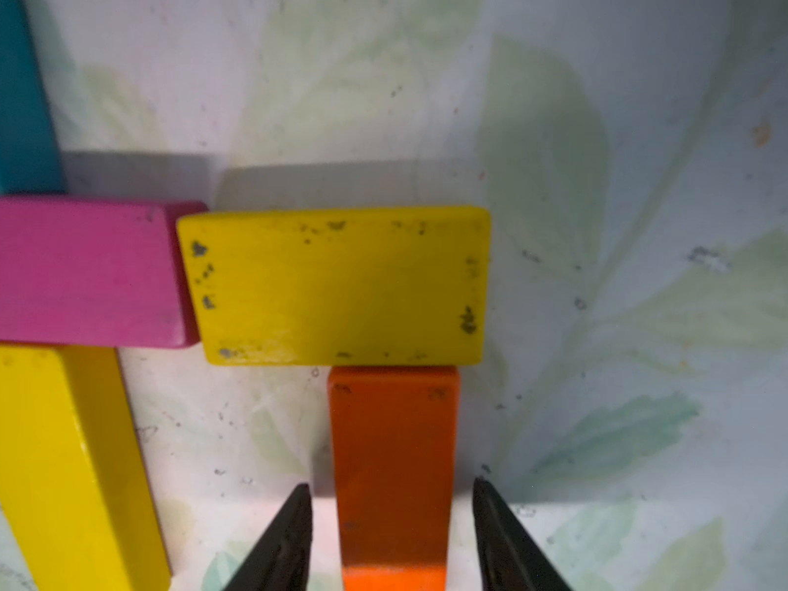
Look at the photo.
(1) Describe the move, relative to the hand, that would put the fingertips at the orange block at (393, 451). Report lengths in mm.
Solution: Right: 2 millimetres / up: 26 millimetres / back: 9 millimetres
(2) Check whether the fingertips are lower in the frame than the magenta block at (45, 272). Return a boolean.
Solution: True
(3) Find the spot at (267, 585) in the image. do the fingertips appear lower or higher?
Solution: Higher
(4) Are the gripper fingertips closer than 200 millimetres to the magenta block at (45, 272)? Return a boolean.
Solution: True
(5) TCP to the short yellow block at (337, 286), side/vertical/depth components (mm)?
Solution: Left: 9 millimetres / up: 62 millimetres / back: 3 millimetres
